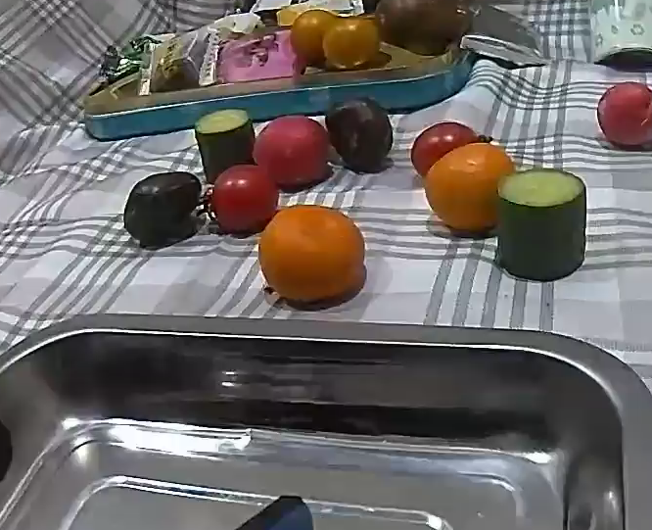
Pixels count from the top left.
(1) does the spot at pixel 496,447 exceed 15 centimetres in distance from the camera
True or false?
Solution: true
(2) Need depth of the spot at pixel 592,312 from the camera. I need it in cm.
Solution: 25.7
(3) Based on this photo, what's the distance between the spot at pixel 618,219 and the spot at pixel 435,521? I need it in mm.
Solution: 168
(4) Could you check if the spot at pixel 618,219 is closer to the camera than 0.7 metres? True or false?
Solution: true
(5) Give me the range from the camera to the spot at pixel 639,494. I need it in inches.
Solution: 6.8
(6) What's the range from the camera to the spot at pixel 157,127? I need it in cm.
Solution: 53.0
